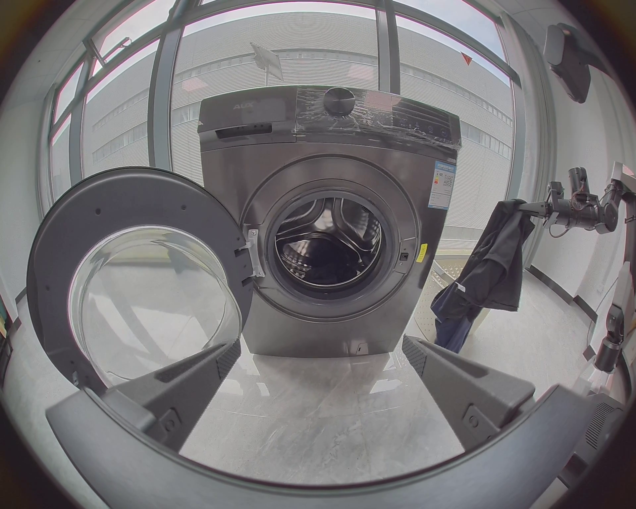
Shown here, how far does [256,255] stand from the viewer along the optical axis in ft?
1.36

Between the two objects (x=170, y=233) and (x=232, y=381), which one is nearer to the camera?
(x=170, y=233)

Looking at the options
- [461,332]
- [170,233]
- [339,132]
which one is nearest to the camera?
[170,233]

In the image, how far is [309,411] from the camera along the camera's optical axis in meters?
0.44

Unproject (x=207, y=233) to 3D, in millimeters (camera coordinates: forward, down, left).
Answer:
(272, -36, 195)

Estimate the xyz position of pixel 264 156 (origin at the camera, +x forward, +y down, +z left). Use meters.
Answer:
(0.308, -0.194, 0.107)

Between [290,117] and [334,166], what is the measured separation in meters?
0.13

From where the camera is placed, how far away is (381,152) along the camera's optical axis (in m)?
0.30

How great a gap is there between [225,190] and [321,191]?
0.21m

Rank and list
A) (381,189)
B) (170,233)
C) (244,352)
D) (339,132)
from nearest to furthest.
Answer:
(170,233)
(339,132)
(381,189)
(244,352)

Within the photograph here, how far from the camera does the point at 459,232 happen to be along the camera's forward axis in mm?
1274

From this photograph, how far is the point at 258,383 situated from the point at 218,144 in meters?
0.73

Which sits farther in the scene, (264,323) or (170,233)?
(264,323)

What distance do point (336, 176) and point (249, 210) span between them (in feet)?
0.66

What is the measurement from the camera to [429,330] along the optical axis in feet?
2.18

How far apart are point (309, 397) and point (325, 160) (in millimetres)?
700

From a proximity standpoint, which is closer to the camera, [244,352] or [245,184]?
[245,184]

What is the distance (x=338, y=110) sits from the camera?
25.9 centimetres

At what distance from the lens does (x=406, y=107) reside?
0.26 m

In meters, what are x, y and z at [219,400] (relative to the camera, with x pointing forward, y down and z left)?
(0.431, 0.509, 0.343)

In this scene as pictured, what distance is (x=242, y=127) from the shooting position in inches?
10.73

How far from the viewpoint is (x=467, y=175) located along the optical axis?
104.3cm

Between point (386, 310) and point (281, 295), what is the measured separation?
0.32m
